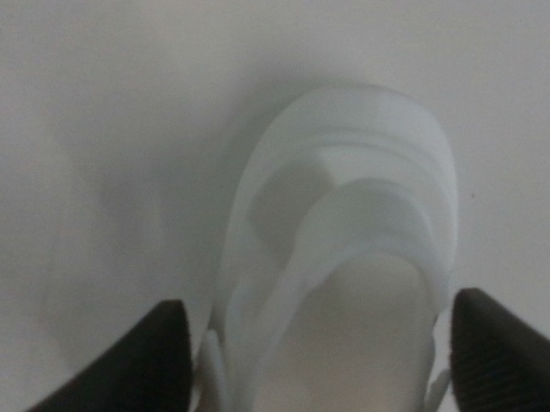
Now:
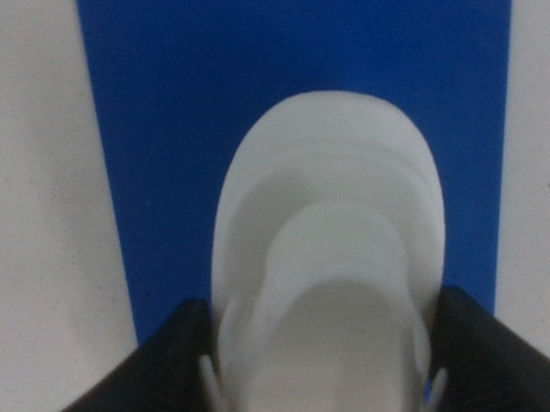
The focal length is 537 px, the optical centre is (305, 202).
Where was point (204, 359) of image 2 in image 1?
on the gripper
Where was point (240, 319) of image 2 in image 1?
moved
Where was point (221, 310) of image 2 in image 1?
moved
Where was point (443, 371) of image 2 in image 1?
on the gripper
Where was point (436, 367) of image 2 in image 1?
on the gripper
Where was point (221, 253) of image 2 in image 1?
moved
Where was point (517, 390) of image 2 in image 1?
on the gripper
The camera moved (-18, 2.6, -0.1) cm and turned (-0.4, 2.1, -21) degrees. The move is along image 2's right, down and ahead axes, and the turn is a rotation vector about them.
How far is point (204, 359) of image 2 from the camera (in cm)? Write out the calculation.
Same point in image 1: it moves with the camera, so can't triangulate
Depth: about 10.9 cm
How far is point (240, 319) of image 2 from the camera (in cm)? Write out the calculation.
Same point in image 1: it moved, so can't triangulate
Depth: about 12.6 cm
